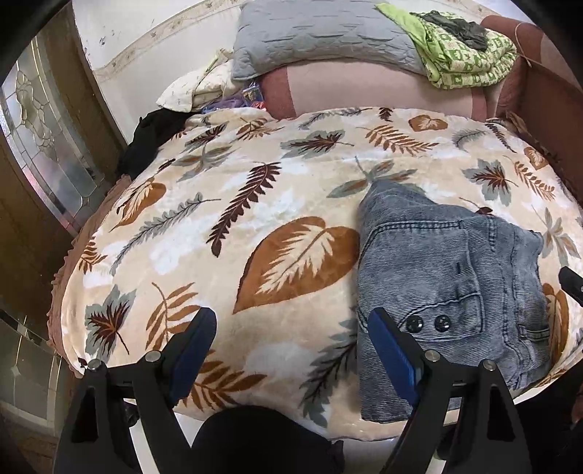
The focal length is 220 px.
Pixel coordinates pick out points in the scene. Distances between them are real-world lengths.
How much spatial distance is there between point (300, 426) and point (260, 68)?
82.9cm

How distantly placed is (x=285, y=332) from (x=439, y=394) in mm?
170

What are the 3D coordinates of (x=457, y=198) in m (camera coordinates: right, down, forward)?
(0.269, -0.084, 0.278)

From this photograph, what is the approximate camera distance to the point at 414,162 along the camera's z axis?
1.140 ft

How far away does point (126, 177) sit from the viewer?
56.2 centimetres

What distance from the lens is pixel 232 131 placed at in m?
0.53

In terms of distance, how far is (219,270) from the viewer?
0.27 metres

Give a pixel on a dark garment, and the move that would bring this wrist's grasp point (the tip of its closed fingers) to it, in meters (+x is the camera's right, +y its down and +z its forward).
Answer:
(153,134), offset (-0.464, -0.429, 0.449)

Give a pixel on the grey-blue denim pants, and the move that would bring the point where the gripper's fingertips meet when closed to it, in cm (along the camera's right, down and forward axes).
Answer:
[448,277], offset (13.7, -1.1, 2.7)

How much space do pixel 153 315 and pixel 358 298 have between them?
9.64 inches

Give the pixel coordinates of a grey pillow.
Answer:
(320, 32)

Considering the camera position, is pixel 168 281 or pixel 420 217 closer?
pixel 420 217

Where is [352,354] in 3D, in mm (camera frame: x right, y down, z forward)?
(57, 95, 184)

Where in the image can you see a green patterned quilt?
(465, 50)

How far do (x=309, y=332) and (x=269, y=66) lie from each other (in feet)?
2.40

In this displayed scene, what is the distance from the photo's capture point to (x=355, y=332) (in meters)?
0.19

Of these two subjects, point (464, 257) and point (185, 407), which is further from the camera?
point (185, 407)

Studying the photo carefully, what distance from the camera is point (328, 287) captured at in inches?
8.93

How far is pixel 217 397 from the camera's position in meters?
0.18

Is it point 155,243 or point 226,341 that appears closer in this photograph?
point 226,341

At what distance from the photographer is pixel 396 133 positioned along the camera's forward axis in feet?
1.39
